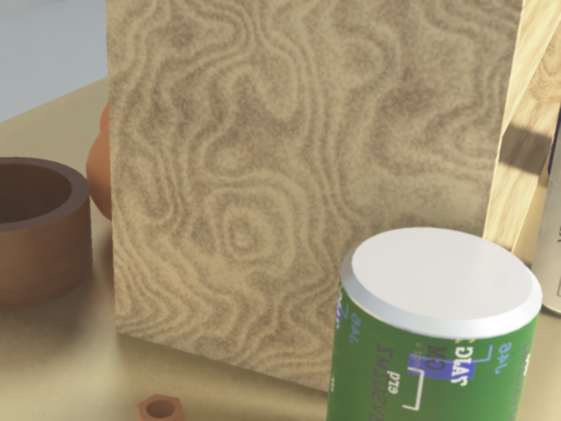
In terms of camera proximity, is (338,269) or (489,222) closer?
(338,269)

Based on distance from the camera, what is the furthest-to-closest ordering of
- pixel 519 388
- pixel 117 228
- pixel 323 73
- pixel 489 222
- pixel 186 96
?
pixel 489 222, pixel 117 228, pixel 186 96, pixel 323 73, pixel 519 388

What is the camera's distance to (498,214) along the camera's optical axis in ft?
2.04

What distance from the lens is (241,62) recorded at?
40.0 centimetres

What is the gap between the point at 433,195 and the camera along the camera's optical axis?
1.286 feet

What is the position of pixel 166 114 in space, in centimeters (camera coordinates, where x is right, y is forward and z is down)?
(-5.2, 42.5, -4.3)

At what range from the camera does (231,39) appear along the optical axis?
0.40 metres

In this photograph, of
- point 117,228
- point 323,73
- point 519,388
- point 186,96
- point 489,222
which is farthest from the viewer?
point 489,222

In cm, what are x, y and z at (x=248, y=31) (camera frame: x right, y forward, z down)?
(-1.3, 39.3, -7.5)

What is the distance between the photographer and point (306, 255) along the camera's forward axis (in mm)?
428

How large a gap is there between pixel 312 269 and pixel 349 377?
0.09 m

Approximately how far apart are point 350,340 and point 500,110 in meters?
0.11

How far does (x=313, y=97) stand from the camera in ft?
1.29

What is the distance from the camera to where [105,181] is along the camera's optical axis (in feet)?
1.81

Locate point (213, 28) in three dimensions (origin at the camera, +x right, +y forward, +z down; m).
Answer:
(-0.028, 0.398, -0.077)

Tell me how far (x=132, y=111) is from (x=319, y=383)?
0.515 ft

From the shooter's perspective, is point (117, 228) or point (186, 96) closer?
point (186, 96)

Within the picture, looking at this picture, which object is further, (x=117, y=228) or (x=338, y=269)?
(x=117, y=228)

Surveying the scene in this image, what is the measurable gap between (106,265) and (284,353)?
0.476 feet

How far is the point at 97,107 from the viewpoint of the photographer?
772mm

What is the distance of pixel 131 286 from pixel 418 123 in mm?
176

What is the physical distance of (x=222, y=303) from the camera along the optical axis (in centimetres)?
45.7
